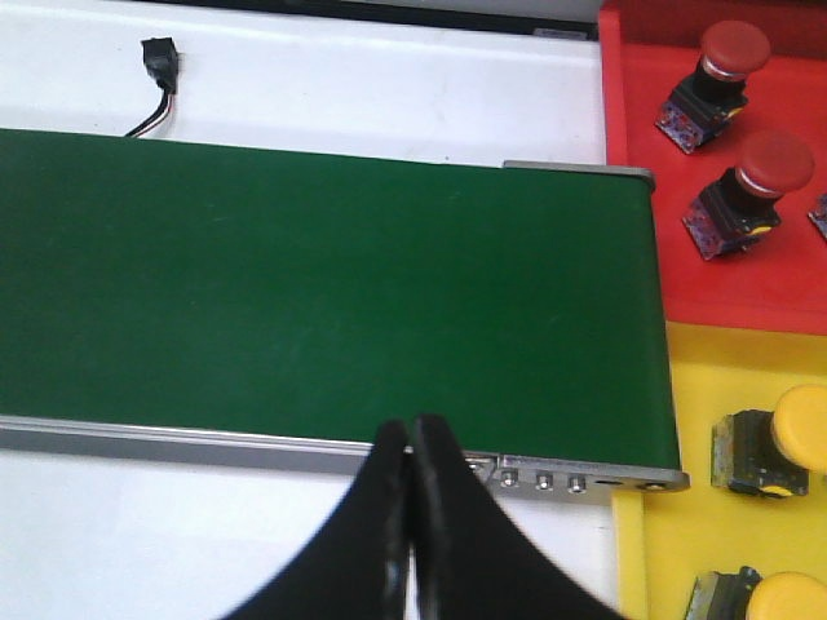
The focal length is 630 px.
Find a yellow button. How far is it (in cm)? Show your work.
Pixel: (799, 419)
Edge pixels: (799, 386), (799, 464)
Size in the image = 464 − 386 = 78 px
True size ≈ 3.2 cm
Depth = focal length × true size / size in the image = 630 × 3.2 / 78 = 25.8 cm
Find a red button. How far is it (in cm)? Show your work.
Pixel: (733, 45)
Edge pixels: (702, 47), (769, 47)
Size in the image = 769 − 702 = 67 px
True size ≈ 3.6 cm
Depth = focal length × true size / size in the image = 630 × 3.6 / 67 = 33.9 cm
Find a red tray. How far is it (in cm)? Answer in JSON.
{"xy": [770, 287], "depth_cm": 37.7}
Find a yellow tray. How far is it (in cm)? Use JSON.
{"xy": [676, 536], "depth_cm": 31.6}
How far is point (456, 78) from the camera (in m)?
0.448
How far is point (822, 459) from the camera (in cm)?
25.9
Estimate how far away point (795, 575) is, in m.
0.241
